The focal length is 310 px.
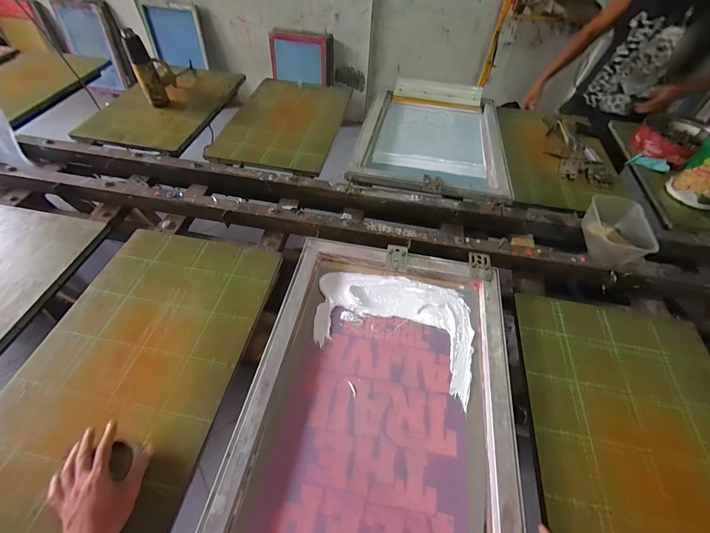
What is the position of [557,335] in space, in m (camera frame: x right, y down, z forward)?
(0.444, 0.152, 0.670)

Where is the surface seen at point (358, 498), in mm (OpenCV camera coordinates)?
(6, 369, 488)

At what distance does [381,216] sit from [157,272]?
61.1 cm

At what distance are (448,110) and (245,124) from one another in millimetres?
787

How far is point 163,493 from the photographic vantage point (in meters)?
0.48

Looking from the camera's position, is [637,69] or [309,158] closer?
[309,158]

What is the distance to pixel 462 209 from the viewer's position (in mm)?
853

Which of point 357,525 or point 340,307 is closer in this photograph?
point 357,525

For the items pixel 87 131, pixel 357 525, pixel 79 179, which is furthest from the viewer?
pixel 87 131

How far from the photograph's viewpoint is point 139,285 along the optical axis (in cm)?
71.8

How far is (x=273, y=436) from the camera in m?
0.54

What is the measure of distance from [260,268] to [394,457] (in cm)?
49.9

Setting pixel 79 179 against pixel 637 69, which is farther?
pixel 637 69

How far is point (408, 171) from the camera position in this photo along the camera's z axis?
3.187 feet

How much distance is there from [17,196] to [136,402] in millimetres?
793

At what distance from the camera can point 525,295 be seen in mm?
727

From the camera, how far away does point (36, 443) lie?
1.687ft

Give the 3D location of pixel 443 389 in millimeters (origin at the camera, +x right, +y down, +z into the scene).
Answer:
(172, 240, 598)

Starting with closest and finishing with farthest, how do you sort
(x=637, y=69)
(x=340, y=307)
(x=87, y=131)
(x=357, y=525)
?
1. (x=357, y=525)
2. (x=340, y=307)
3. (x=87, y=131)
4. (x=637, y=69)

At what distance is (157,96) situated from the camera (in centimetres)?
116.3

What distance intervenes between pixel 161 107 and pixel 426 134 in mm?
1030

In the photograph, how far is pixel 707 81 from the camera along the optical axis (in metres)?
1.14

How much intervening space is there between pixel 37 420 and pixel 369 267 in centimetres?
68.6
